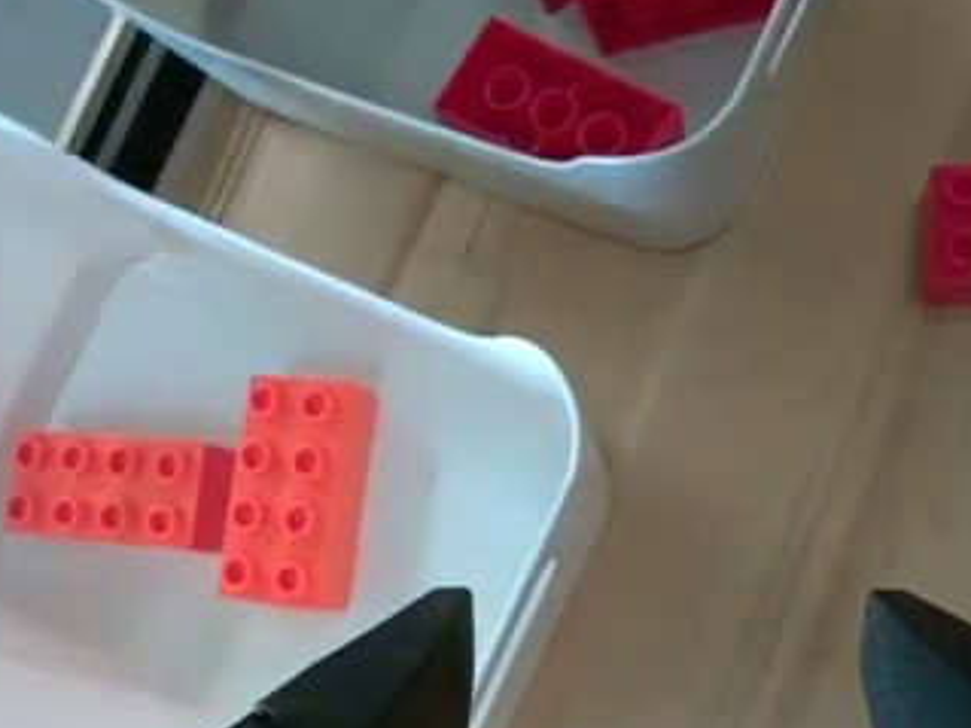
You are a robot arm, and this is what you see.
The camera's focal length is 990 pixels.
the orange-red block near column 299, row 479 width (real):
36 millimetres
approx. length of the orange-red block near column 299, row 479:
61 millimetres
